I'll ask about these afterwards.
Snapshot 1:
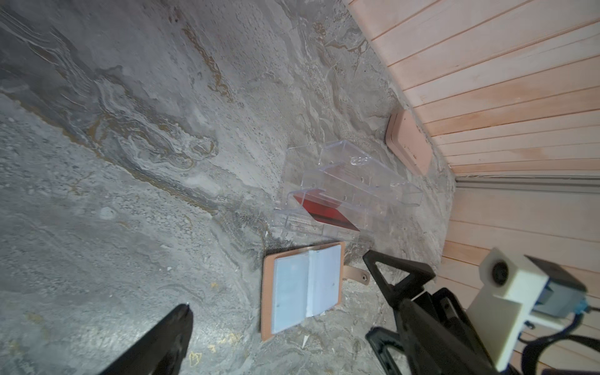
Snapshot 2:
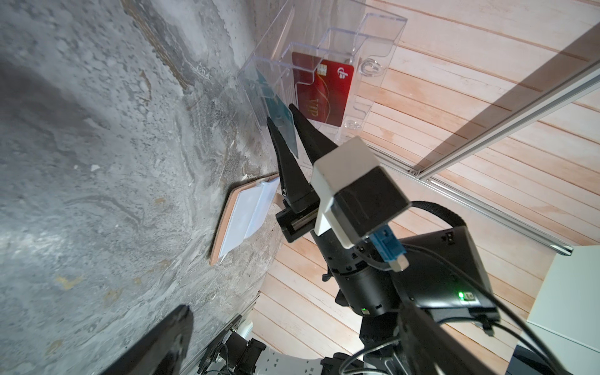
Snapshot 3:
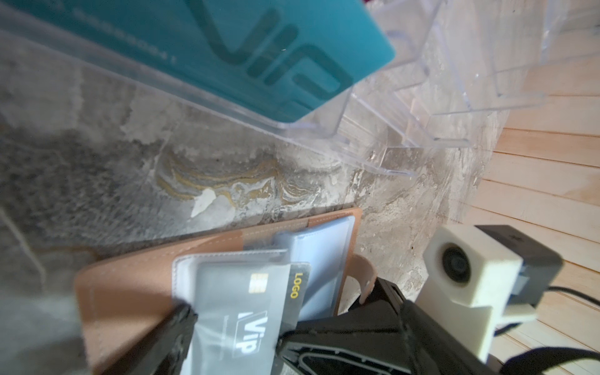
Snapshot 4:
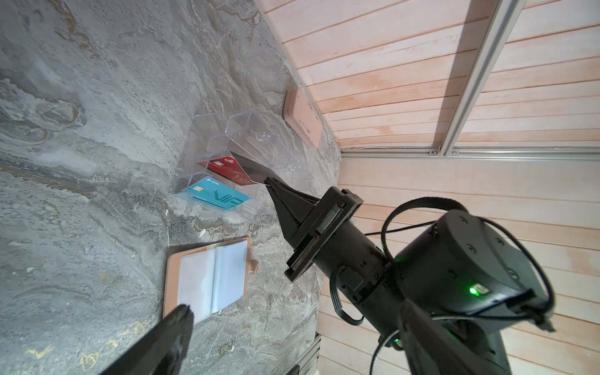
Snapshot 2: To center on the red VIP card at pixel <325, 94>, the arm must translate right.
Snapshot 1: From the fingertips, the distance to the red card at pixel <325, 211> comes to 0.246 m.
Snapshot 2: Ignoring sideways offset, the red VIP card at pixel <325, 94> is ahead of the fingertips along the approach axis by 0.161 m.
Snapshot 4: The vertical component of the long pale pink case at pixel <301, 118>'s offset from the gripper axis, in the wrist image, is 0.012 m up.
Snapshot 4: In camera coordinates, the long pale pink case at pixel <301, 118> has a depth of 0.477 m.
